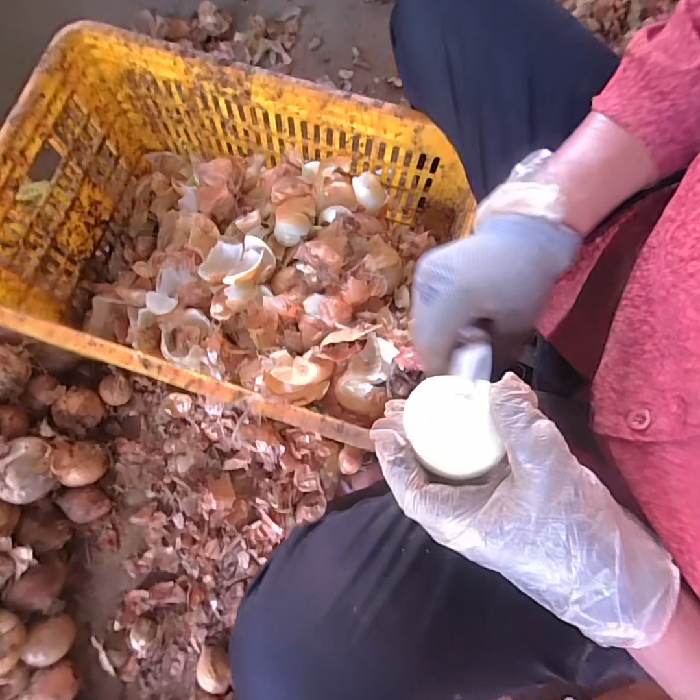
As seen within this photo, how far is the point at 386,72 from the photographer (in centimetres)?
87.6

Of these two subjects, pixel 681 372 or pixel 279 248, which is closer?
pixel 681 372

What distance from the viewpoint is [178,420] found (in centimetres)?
64.7

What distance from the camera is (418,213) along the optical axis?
55.7 centimetres

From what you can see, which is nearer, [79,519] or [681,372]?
[681,372]

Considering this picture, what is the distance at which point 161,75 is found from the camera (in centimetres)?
50.5

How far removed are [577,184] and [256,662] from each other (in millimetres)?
358

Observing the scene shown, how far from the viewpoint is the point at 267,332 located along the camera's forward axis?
0.46 metres

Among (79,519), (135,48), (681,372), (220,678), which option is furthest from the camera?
(79,519)

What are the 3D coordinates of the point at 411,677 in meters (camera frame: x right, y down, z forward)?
(0.039, 0.215, 0.282)

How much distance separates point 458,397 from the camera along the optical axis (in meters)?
0.26

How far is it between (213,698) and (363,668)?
1.326 feet

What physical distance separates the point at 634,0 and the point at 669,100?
777 mm

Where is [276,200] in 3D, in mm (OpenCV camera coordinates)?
(-90, -177, 512)

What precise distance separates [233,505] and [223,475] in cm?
4.8

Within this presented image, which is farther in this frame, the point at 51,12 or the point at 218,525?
the point at 51,12

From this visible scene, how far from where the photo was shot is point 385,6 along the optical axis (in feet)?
2.97

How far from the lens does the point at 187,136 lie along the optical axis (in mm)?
601

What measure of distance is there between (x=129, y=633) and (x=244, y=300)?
496 mm

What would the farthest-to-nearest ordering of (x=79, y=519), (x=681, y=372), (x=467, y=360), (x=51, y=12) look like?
(x=51, y=12), (x=79, y=519), (x=467, y=360), (x=681, y=372)

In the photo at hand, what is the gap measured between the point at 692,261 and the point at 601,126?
12.5cm

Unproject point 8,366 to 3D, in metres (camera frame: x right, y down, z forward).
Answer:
(-0.455, 0.022, 0.551)

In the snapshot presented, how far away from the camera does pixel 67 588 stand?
0.57m
